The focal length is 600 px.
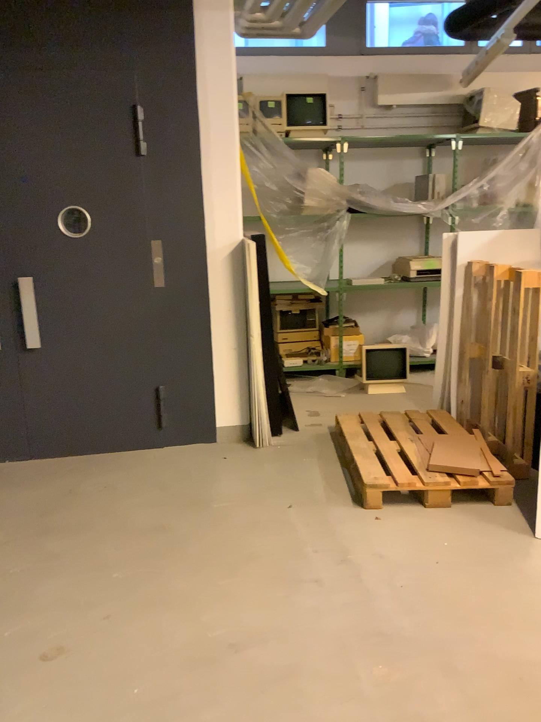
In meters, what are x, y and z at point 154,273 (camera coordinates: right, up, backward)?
(-0.75, 0.52, -3.92)

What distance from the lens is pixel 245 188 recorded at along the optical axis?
393 centimetres

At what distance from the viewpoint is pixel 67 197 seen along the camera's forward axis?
373cm

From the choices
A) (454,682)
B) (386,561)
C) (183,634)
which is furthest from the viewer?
(386,561)

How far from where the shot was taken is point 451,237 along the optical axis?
4.18 metres

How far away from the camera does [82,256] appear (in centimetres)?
382

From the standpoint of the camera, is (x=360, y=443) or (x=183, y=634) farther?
(x=360, y=443)

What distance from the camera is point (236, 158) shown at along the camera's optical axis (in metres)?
3.86

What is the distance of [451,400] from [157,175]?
8.41 ft

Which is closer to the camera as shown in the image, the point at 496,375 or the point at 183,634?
the point at 183,634

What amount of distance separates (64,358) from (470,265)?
270 centimetres

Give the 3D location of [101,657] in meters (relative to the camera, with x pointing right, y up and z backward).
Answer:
(-0.61, -1.10, -2.17)

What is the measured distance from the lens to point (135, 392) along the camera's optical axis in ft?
13.4

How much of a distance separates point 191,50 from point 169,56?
0.14 meters

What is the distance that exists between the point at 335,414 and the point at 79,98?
2687 mm

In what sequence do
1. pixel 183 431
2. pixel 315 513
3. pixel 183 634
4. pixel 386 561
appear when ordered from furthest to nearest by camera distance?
pixel 183 431 → pixel 315 513 → pixel 386 561 → pixel 183 634

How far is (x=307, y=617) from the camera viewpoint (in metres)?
2.34

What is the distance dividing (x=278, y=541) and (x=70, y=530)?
1.08m

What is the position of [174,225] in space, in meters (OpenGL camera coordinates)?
(-0.61, 0.82, -3.87)

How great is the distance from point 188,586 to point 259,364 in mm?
1829

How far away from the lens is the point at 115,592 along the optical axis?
2549 mm

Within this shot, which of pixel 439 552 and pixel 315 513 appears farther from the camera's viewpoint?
pixel 315 513

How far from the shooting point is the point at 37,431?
13.2 ft
